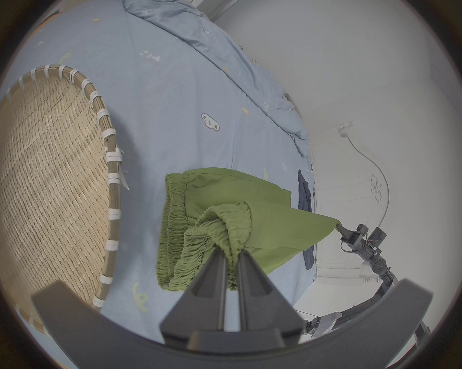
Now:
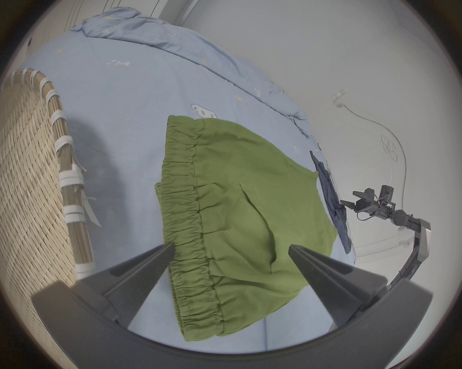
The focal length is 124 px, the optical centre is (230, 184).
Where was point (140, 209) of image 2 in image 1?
[151, 187]
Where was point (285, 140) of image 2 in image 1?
[276, 156]
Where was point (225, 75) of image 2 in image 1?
[241, 85]
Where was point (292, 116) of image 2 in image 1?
[293, 134]
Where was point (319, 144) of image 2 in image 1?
[313, 165]
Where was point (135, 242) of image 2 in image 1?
[144, 207]
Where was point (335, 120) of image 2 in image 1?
[334, 147]
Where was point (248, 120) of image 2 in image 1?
[246, 133]
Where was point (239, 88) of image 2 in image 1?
[250, 100]
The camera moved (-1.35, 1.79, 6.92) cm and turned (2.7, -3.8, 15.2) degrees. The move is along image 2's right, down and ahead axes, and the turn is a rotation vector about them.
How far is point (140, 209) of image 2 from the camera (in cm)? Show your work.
In image 1: (151, 187)
Lens distortion: too large to triangulate
Depth by eye: about 10.0 cm
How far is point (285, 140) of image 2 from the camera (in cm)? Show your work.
In image 1: (276, 156)
Lens distortion: too large to triangulate
Depth by eye: about 42.5 cm
